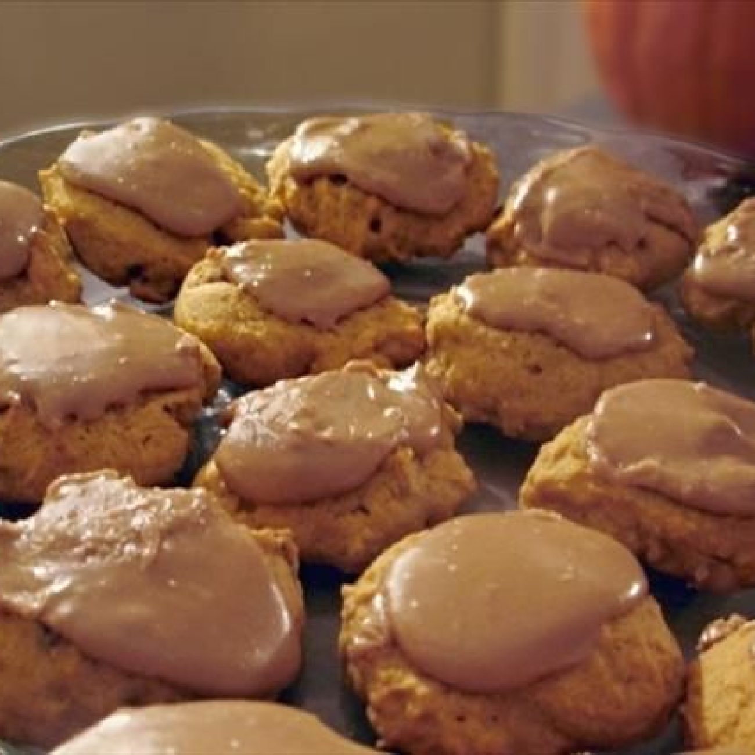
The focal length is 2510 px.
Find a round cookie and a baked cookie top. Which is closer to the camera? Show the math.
Round cookie: at (342, 463), depth: about 52.5 cm
Baked cookie top: at (503, 598), depth: about 47.7 cm
Depths: 47.7 < 52.5
Closer: baked cookie top
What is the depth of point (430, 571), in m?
0.48
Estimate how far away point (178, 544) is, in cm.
48.5
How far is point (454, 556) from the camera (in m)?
0.49
